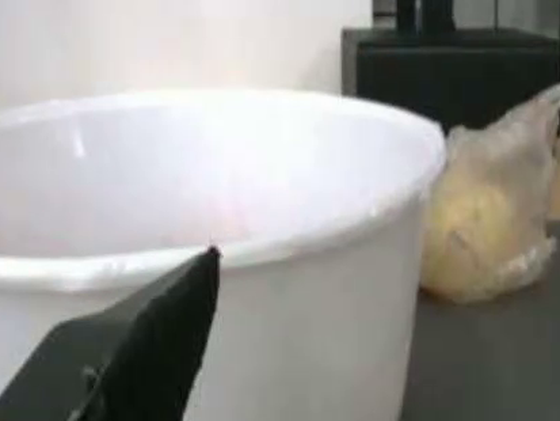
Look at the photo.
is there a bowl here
yes
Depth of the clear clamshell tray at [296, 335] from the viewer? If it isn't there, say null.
null
